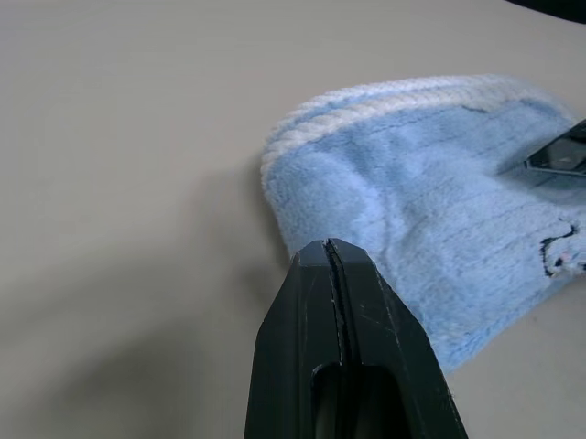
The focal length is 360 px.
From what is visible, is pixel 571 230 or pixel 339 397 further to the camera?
pixel 571 230

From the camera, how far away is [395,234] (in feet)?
0.398

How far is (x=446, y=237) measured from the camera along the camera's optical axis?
116 mm

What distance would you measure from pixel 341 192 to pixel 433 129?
6.1 centimetres

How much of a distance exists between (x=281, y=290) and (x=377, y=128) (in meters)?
0.092

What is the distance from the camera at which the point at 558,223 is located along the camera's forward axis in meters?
0.132

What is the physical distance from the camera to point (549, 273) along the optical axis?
4.81 inches

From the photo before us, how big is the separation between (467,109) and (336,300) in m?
0.141

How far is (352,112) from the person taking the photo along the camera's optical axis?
138 mm

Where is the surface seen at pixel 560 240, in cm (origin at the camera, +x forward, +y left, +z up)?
(12.6, -9.4, -0.7)

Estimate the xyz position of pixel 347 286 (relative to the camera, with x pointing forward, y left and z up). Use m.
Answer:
(0.071, -0.011, -0.013)

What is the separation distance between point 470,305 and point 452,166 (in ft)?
0.206

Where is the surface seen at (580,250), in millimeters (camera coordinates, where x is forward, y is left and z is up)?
(125, -101, -10)

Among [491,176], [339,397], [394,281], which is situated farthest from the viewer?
[491,176]

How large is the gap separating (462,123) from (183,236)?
0.137 meters

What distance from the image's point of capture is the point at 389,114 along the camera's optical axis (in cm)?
14.5

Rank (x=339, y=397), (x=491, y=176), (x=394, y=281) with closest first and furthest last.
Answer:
(x=339, y=397) < (x=394, y=281) < (x=491, y=176)

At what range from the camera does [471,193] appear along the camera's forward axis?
13.5 cm

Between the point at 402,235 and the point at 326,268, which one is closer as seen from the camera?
the point at 326,268

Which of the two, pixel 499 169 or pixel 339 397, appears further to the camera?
pixel 499 169

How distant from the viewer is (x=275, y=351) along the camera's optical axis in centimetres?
6.1

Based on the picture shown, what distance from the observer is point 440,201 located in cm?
12.9

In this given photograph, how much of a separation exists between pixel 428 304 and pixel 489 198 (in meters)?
0.060
